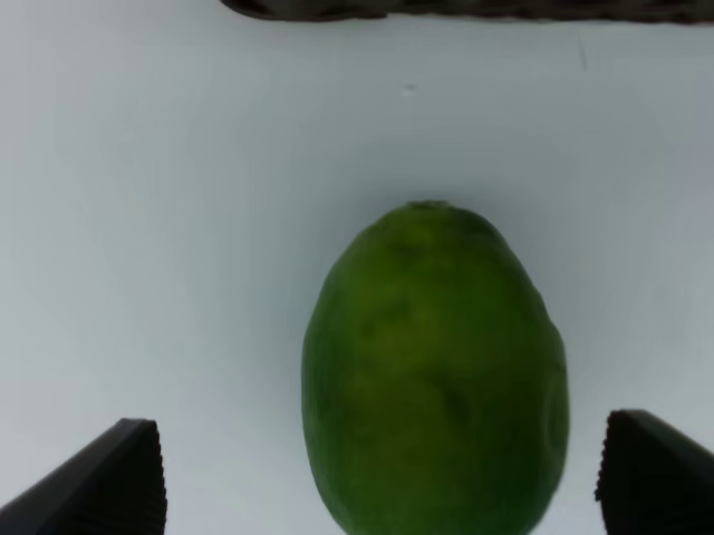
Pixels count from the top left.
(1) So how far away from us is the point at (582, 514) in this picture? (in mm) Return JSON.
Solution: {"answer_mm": 168}
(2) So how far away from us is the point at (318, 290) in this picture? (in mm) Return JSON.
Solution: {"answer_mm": 171}
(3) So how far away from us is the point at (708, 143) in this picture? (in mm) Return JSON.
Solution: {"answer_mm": 169}
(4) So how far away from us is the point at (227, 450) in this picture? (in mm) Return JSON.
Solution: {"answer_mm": 170}
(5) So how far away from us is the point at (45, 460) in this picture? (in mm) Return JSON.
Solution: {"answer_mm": 171}
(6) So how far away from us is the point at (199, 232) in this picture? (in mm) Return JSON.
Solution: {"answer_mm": 171}
